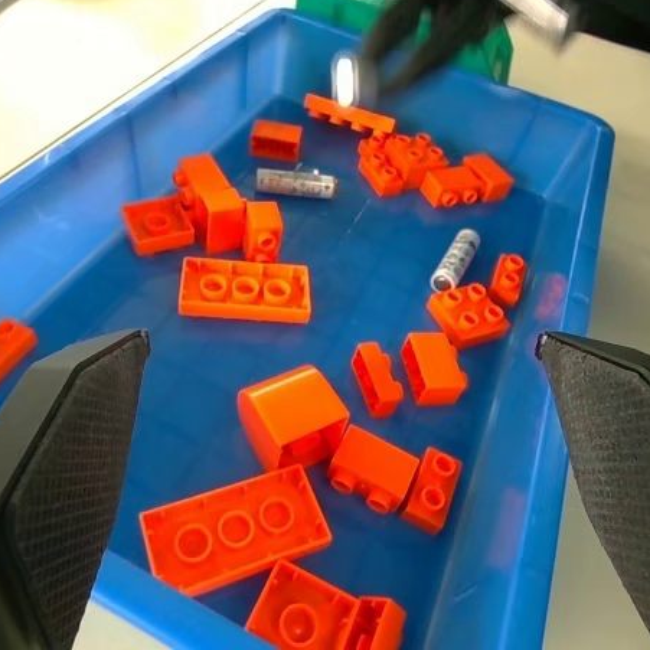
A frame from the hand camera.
Operator: If this photo were rotated 180 degrees, which would then sit nearer the top edge, the orange brick seen at column 294, row 415 or the battery seen at column 310, row 185?
Robot: The orange brick.
Operator: If the battery seen at column 310, row 185 were put where the orange brick seen at column 294, row 415 is and the orange brick seen at column 294, row 415 where the battery seen at column 310, row 185 is, would the orange brick seen at column 294, row 415 be moving away from the camera?
Robot: Yes.
Operator: In a depth visualization where nearer surfaces are drawn brighter, which would appear darker, the battery seen at column 310, row 185 or the orange brick seen at column 294, row 415?
Robot: The battery.
